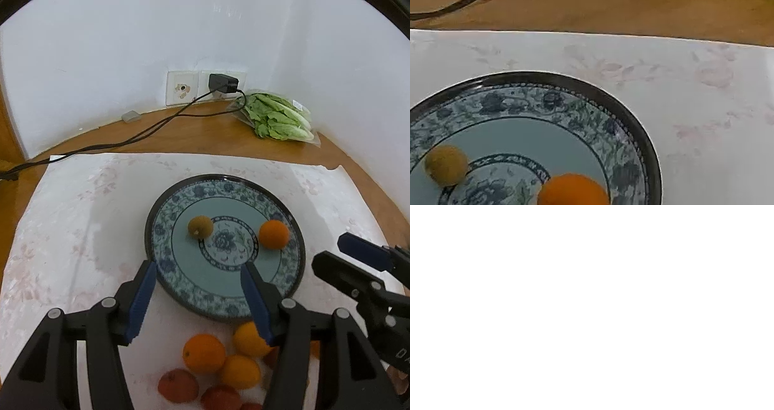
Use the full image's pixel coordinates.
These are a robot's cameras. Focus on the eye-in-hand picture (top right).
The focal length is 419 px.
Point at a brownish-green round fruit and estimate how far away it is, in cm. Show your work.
Pixel: (444, 163)
Endpoints: (431, 149), (462, 180)
Size in pixels = √((462 − 431)² + (180 − 149)²) = 44 px
True size ≈ 2.5 cm
Depth = focal length × true size ÷ size in pixels = 419 × 2.5 ÷ 44 = 23.8 cm
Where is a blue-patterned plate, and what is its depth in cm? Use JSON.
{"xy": [639, 157], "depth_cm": 21.2}
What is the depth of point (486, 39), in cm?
34.8
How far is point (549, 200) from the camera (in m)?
0.192
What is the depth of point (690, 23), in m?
0.311
